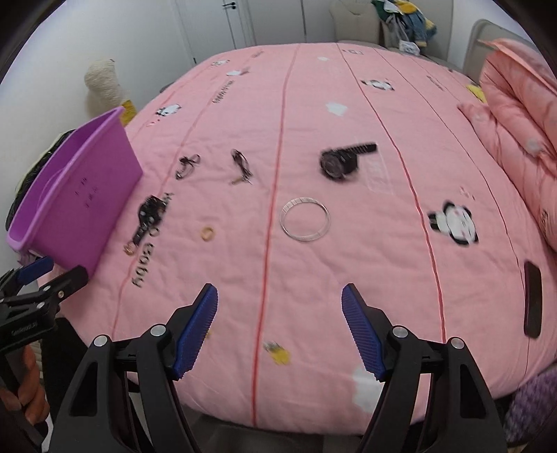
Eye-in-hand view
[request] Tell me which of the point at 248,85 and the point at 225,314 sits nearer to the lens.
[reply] the point at 225,314
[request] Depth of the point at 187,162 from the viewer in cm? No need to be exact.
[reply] around 42 cm
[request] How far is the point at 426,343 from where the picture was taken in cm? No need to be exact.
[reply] around 7 cm
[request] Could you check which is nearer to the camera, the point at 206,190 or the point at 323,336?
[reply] the point at 323,336
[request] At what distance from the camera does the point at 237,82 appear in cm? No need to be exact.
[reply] around 64 cm
